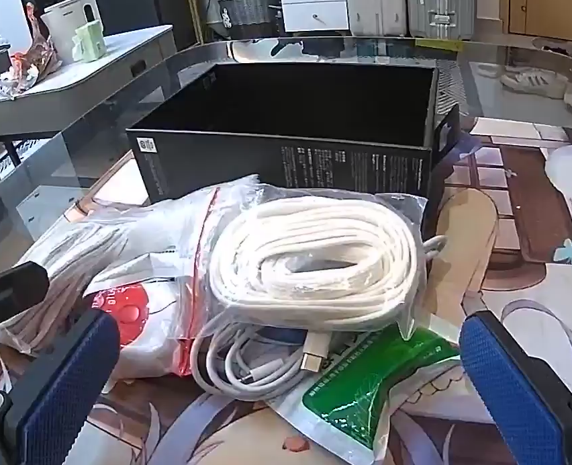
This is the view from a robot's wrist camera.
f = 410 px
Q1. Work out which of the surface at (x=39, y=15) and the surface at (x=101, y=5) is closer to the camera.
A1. the surface at (x=39, y=15)

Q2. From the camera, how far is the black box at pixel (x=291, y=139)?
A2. approximately 20.1 cm

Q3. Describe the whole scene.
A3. An open, empty black box sits on a table with a colourful illustrated covering. In front of it are a coil of cream cord in a clear bag, a pale cable, a green and white packet and other plastic-wrapped items, with two blue-padded gripper fingers at the sides. Behind are another table with things on it, some pale drawers and a pair of shoes on the floor.

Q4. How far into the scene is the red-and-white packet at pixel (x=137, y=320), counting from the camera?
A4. approximately 18.9 cm

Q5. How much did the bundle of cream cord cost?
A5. The photo can't tell its price.

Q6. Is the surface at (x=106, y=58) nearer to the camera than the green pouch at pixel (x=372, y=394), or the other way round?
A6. the green pouch at pixel (x=372, y=394)

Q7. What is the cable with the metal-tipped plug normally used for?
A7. Charging devices or transferring data

